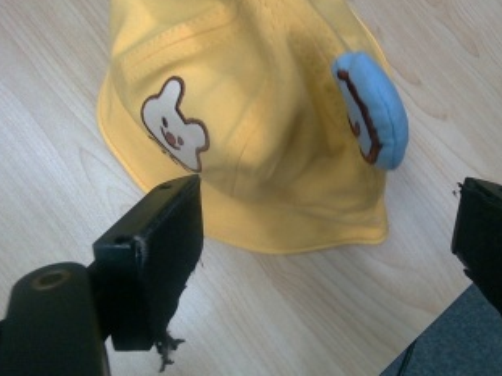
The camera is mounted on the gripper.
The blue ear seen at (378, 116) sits 0.11 m from the camera.
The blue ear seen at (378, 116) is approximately 0.02 m in width.
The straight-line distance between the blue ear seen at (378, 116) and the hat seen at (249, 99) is 0.06 m.
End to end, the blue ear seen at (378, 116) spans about 0.04 m.
